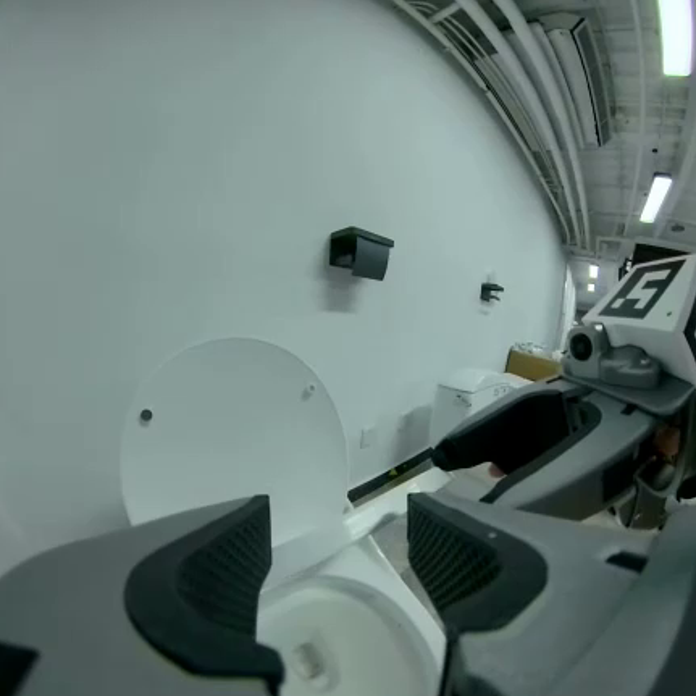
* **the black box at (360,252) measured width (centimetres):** 18.6
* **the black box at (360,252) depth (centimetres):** 64.2
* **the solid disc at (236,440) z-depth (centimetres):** 36.0
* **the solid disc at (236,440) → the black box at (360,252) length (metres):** 0.579
